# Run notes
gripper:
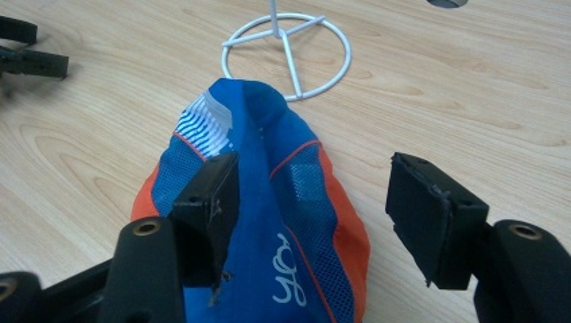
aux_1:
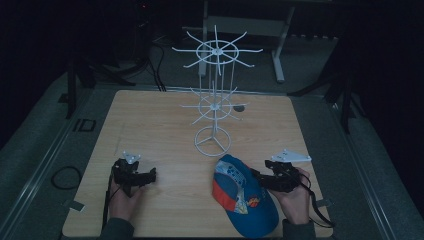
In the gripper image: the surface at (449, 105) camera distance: 27 cm
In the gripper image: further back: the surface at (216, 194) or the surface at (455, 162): the surface at (455, 162)
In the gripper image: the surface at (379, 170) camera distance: 24 cm
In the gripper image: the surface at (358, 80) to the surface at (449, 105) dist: 9 cm
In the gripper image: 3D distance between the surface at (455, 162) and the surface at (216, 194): 23 cm
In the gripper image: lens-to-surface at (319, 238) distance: 17 cm
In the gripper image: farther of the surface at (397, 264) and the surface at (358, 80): the surface at (358, 80)
